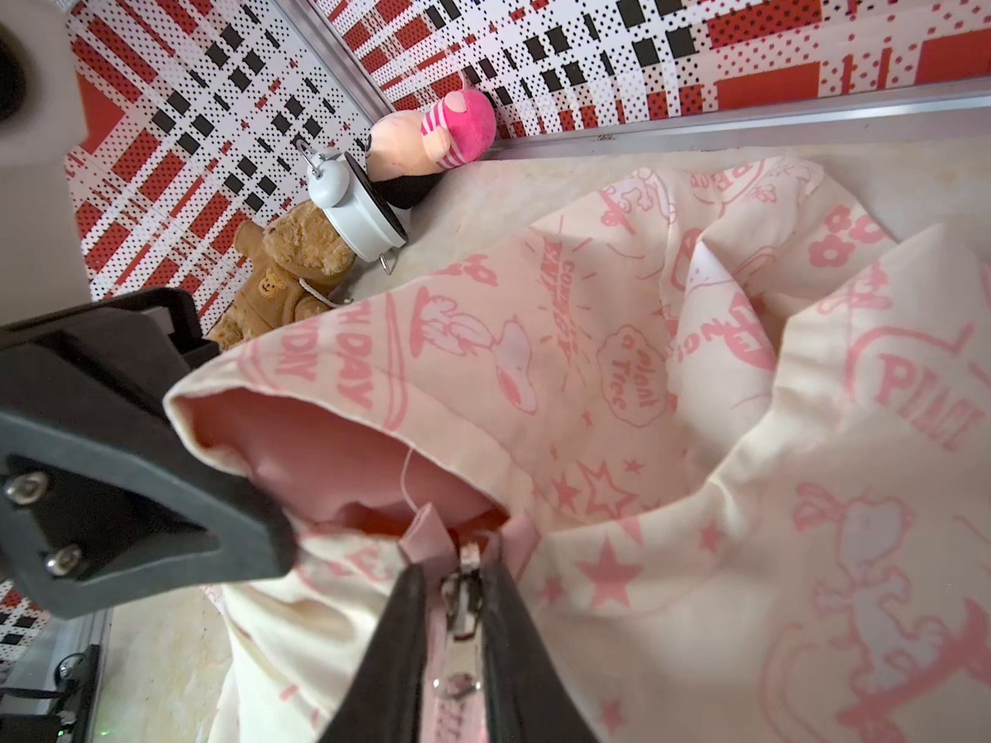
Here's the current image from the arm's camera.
Q: Fingertips: closer than 30 mm to the metal zipper slider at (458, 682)? Yes or no?
A: Yes
